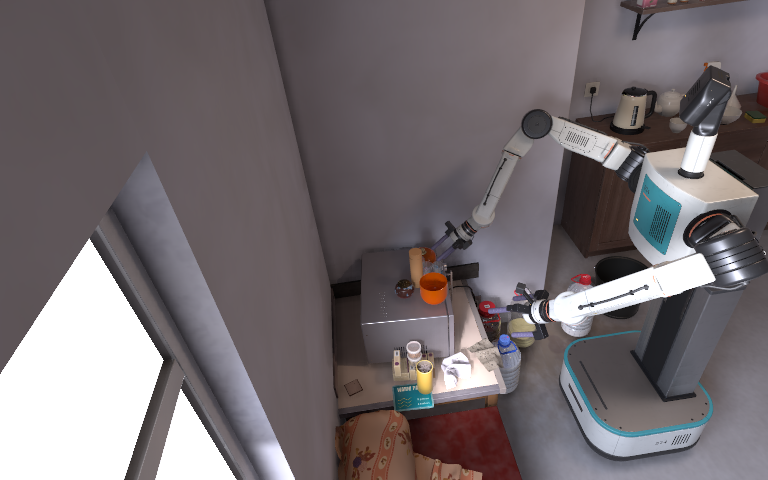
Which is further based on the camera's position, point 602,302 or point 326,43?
point 326,43

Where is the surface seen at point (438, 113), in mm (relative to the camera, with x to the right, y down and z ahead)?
(219, -508, 1889)

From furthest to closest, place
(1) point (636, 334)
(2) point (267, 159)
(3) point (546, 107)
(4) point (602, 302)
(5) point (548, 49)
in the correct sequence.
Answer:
(1) point (636, 334) → (3) point (546, 107) → (5) point (548, 49) → (2) point (267, 159) → (4) point (602, 302)

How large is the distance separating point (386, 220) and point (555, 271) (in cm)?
136.9

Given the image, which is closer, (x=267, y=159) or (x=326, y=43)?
(x=267, y=159)

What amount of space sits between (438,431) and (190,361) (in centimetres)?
138.1

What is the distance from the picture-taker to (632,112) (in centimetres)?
256.6

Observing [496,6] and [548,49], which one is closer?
[496,6]

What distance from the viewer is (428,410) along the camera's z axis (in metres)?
2.296

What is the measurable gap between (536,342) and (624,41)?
1738 millimetres

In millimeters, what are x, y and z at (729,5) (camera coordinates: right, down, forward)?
(1881, -1277, 2561)

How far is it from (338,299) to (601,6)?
207.4 cm

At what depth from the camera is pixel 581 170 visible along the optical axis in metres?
2.908

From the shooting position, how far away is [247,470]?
93.7 centimetres

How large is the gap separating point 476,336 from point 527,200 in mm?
673

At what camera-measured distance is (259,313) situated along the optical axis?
93.5cm

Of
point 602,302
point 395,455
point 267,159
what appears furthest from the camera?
point 395,455

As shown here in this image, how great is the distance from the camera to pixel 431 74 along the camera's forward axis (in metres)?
1.792

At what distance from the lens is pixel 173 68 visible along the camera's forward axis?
667 mm

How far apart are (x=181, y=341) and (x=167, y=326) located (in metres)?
0.050

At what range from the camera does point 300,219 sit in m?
1.681

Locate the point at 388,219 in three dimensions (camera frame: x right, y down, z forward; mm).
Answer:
(21, -95, 2173)

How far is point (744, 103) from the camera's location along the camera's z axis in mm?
2789
